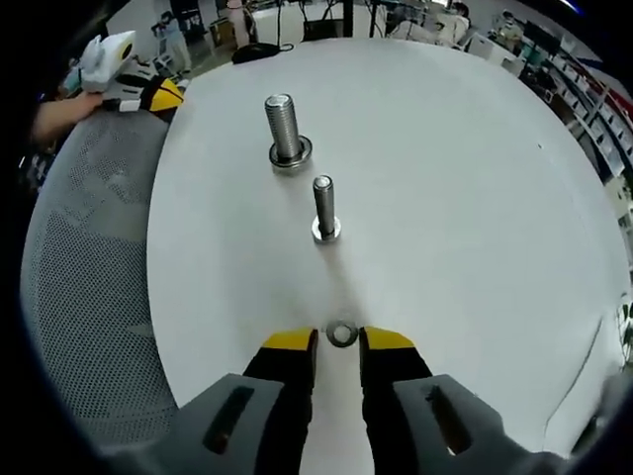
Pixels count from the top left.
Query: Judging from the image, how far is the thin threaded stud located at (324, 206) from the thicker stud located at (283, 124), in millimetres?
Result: 71mm
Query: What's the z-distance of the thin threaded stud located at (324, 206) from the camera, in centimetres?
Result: 10.3cm
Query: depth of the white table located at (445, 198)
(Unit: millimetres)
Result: 154mm
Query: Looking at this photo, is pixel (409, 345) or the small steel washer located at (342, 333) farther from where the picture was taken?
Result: the small steel washer located at (342, 333)
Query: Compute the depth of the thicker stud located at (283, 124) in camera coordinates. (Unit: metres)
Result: 0.125m
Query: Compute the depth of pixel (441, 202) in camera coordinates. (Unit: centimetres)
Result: 15.3cm
